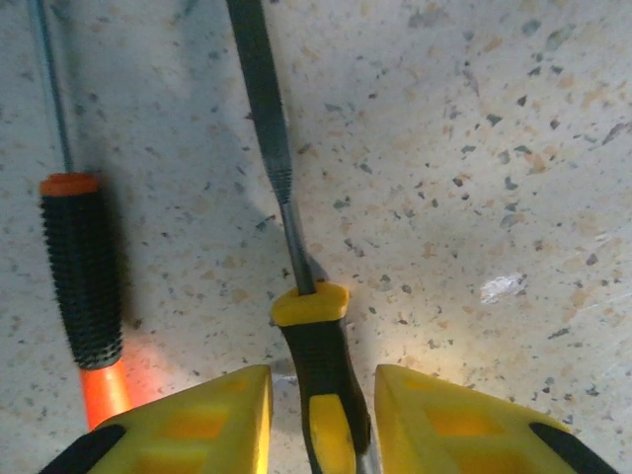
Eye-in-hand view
> From this vantage point, how far off is the black-and-yellow tool handle near (316, 346)?
1: 0.082 meters
2: 0.136 meters
3: 0.050 meters
1
> How far away from the viewer does the orange-and-black screwdriver near (84, 286) sit?
1: 0.087 meters
2: 0.050 meters
3: 0.151 meters
1
> How much distance separates the camera from the spot at (79, 31)?
1: 0.172 meters
2: 0.375 meters
3: 0.079 meters
3
> Give the depth of the spot at (320, 334) relative to the camera.
1: 0.082 meters
2: 0.026 meters
3: 0.046 meters
1
